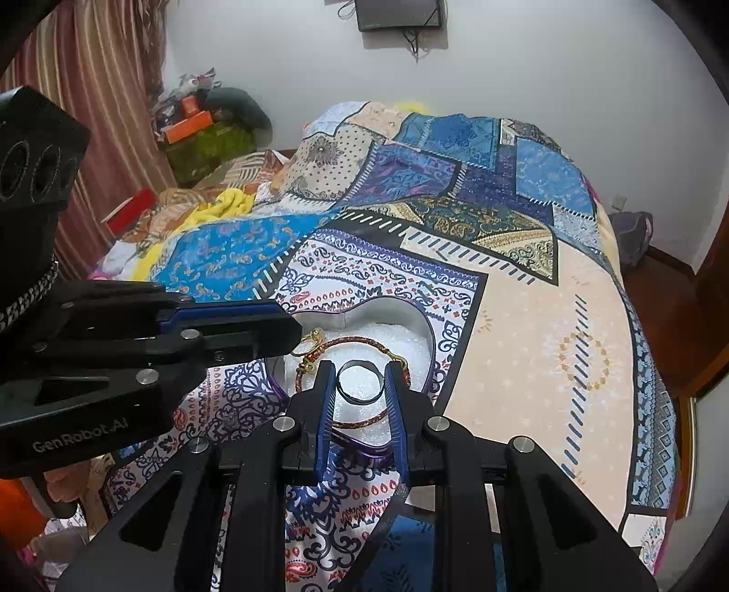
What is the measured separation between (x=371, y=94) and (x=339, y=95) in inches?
7.11

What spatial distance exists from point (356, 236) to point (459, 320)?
12.5 cm

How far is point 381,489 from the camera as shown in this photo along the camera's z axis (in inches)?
4.76

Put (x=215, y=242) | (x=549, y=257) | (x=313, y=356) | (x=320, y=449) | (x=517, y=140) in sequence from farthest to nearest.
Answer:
(x=517, y=140)
(x=215, y=242)
(x=549, y=257)
(x=313, y=356)
(x=320, y=449)

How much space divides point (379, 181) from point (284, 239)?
302mm

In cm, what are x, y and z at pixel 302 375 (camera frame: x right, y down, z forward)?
(-3.0, 4.2, 15.4)

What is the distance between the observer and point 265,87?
128.9 cm

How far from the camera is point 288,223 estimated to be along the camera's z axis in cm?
31.7

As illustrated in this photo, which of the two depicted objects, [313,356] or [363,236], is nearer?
[313,356]

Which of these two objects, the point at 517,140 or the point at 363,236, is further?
the point at 517,140

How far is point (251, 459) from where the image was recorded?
6.1 cm

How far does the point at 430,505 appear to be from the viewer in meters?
0.110

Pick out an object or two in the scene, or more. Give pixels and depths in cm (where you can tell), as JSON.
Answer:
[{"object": "dark ring", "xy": [360, 381]}, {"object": "heart-shaped box", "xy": [387, 314], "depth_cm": 17.8}, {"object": "braided bracelet", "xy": [365, 339]}, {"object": "bed", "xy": [538, 328], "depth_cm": 19.1}]

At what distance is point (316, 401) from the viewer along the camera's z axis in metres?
0.090

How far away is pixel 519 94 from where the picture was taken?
2.836 feet

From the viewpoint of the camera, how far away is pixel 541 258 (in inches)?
9.33

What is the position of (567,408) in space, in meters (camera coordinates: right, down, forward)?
(0.148, 0.075, 0.144)

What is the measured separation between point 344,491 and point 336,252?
198mm
